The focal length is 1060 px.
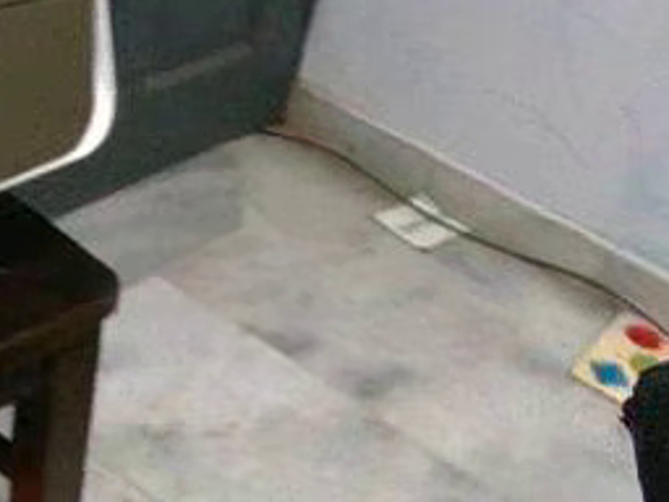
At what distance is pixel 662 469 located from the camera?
3.94 inches

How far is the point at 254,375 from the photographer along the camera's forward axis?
121.9 cm

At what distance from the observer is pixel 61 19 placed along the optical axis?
506 millimetres

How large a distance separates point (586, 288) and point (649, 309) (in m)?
0.09

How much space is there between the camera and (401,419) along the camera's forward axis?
1.22 m

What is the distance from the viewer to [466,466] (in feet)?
3.88

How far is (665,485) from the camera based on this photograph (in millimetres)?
99

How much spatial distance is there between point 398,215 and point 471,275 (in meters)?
0.15

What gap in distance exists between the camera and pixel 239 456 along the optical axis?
1110 mm

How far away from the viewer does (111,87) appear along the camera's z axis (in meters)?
0.55

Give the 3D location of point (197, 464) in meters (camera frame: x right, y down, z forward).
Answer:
(-0.146, 0.224, 1.088)

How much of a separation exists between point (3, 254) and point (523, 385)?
0.83 metres

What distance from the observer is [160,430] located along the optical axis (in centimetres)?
111.3

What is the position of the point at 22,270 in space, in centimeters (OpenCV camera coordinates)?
(-18.7, 1.1, 61.1)

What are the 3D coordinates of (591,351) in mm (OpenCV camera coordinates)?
(323, 131, 1400)
